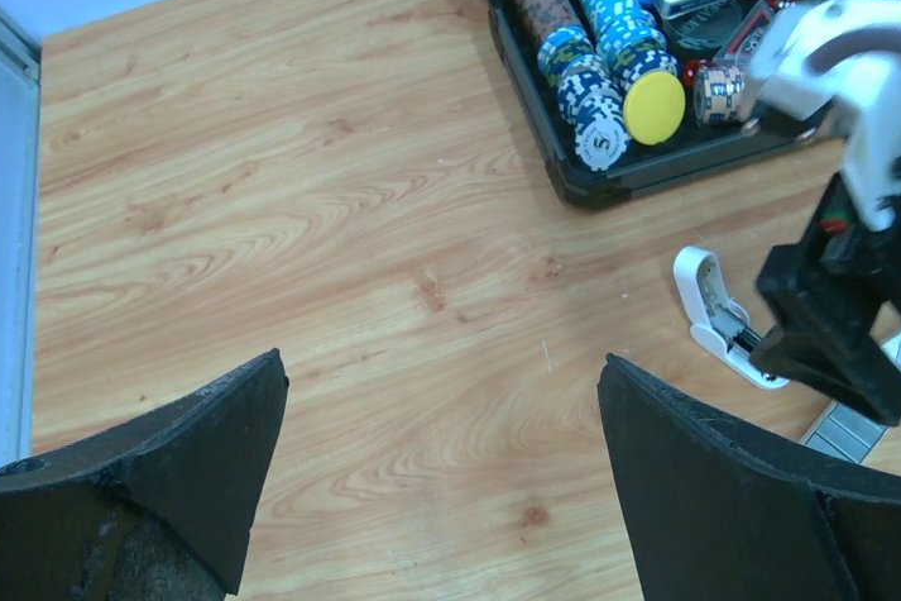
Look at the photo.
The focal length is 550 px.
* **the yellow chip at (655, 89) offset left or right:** Right by 14.7 centimeters.
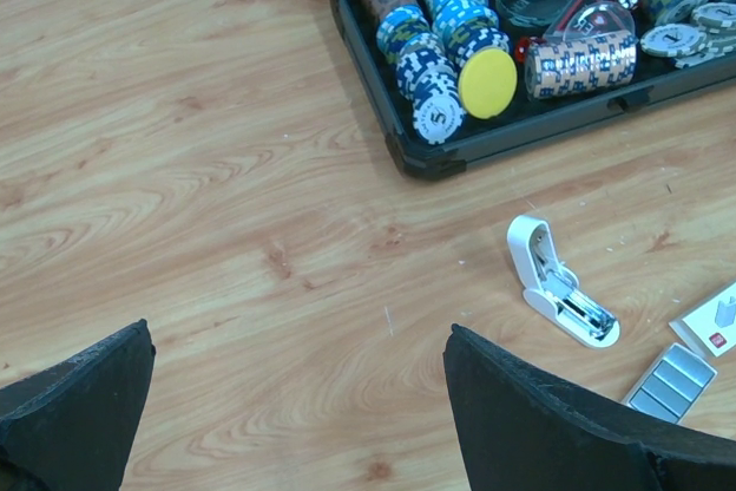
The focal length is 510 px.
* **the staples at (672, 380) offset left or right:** Right by 23.8 centimeters.
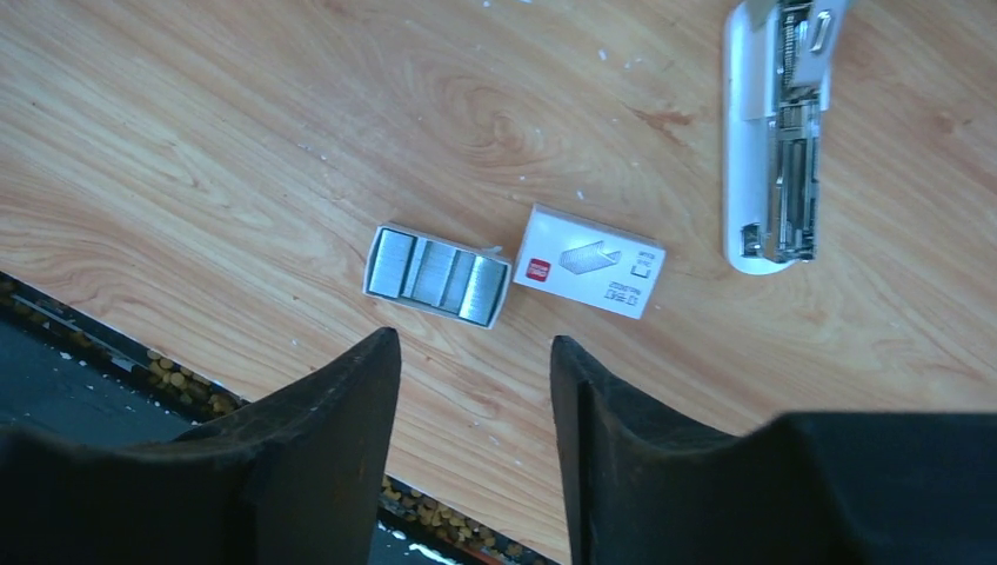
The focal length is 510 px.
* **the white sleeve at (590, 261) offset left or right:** Right by 4.4 centimeters.
